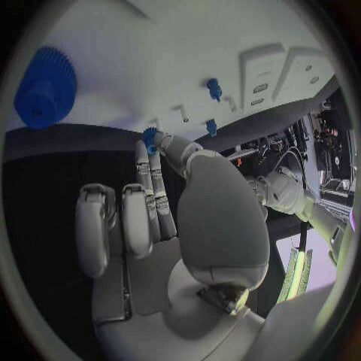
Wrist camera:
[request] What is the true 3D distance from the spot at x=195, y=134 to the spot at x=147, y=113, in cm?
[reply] About 15 cm.
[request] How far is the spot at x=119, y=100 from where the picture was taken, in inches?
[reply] Maybe 3 in.
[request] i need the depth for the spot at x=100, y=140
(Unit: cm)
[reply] Depth: 14 cm.
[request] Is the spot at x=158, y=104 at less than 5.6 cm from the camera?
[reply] nope
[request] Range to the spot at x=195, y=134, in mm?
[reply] Somewhere near 242 mm.
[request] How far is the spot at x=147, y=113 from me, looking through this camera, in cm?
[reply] Its depth is about 12 cm.
